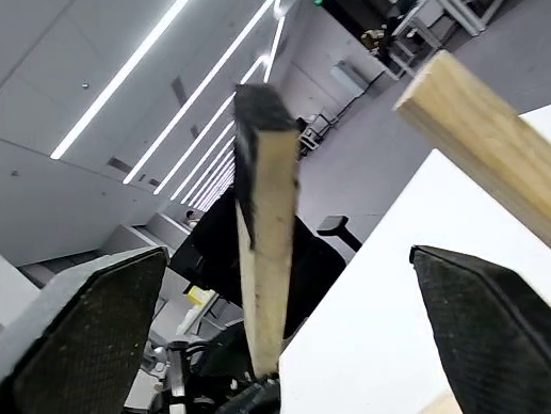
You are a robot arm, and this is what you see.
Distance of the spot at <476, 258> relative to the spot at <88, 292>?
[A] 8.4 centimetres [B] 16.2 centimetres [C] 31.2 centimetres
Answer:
A
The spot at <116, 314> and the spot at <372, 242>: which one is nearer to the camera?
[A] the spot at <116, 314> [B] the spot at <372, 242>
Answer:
A
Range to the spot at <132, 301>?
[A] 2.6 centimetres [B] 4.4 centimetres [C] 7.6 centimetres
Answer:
C
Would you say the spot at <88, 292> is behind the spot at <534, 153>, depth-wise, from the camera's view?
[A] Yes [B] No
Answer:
B
